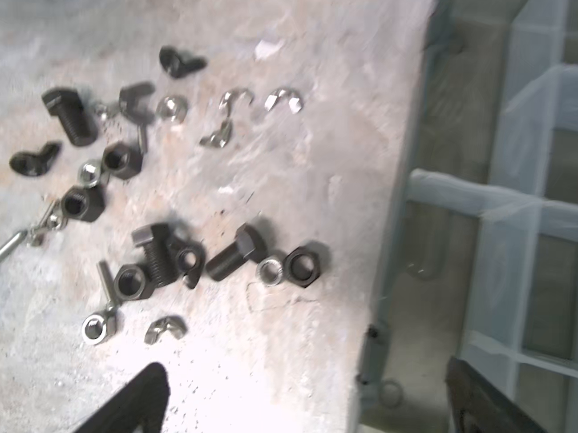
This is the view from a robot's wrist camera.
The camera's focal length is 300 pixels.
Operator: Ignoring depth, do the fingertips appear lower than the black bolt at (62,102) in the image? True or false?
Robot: true
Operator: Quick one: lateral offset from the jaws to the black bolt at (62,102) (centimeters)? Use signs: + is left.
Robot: 18.5
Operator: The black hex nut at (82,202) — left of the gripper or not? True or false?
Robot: true
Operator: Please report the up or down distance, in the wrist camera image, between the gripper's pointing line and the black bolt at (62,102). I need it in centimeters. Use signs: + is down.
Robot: -5.3
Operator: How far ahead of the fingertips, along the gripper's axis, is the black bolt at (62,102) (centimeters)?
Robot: 18.2
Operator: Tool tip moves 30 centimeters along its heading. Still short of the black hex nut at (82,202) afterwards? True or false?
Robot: false
